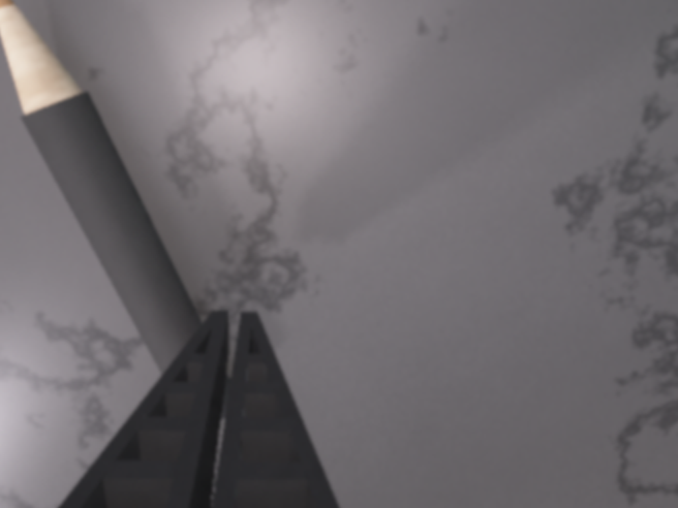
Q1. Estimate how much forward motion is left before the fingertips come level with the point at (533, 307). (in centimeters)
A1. That'd be 1.9 centimeters.

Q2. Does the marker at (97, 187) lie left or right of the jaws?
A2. Pretty sure it's left.

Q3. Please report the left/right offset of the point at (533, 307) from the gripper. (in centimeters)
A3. Something like 9.4 centimeters to the right.

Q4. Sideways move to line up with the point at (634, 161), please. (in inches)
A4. Estimate: 4.5 inches to the right.

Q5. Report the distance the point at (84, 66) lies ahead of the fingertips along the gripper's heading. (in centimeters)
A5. That'd be 2.2 centimeters.

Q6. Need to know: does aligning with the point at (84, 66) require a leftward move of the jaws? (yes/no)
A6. Yes

